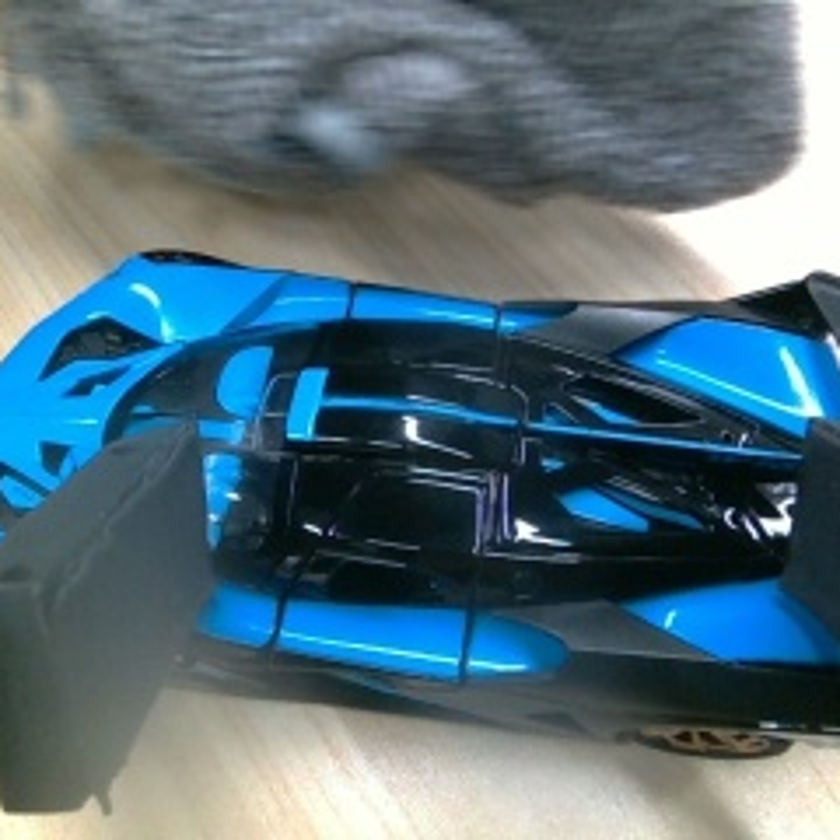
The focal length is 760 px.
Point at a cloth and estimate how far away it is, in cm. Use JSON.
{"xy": [621, 103], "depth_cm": 12.5}
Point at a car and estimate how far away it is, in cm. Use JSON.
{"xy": [502, 470], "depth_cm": 10.0}
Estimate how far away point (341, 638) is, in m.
0.10
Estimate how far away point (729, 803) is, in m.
0.11
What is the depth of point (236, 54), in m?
0.12
